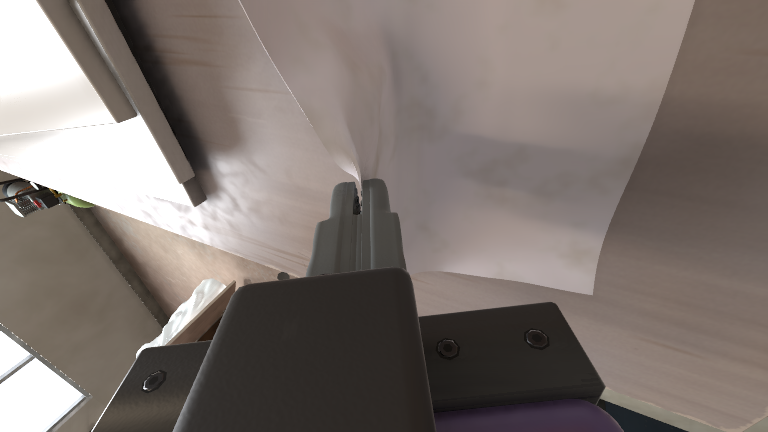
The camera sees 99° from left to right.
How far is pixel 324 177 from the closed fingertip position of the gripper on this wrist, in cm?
12.7

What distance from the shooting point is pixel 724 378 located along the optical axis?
0.734 feet

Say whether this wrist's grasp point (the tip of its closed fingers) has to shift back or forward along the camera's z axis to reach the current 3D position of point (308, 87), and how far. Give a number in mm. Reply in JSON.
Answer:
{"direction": "back", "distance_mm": 34}

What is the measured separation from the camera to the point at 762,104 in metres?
0.14

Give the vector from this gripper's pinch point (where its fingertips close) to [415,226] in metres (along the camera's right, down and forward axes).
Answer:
(0.034, 0.013, 0.095)

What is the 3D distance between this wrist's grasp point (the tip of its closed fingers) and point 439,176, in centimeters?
8.7

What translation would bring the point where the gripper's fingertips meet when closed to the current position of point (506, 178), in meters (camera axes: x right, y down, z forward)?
(0.087, -0.018, 0.049)

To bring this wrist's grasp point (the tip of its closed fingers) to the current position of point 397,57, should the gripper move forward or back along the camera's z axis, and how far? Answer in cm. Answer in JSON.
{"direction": "forward", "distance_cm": 2.5}

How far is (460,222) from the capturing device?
0.791ft

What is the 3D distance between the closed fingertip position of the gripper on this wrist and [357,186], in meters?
0.11

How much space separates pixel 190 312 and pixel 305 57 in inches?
102.58

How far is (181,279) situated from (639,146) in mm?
3196

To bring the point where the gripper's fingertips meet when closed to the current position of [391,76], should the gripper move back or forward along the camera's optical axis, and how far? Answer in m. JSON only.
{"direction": "forward", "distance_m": 0.024}

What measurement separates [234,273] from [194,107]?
2171 millimetres

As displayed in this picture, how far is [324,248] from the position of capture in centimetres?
11.2

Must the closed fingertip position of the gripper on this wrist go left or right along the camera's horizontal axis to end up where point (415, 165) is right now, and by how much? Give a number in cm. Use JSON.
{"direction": "right", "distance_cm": 3.2}

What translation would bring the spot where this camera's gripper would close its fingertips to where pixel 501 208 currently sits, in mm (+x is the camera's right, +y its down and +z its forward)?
(89, 0, 62)

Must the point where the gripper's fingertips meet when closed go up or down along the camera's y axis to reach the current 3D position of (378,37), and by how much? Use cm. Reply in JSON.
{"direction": "up", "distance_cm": 8.5}

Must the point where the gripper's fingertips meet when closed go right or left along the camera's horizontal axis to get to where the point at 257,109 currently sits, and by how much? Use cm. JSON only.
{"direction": "left", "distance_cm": 9.2}

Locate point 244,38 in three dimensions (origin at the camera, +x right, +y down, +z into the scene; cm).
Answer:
(-9.8, -12.4, 23.0)
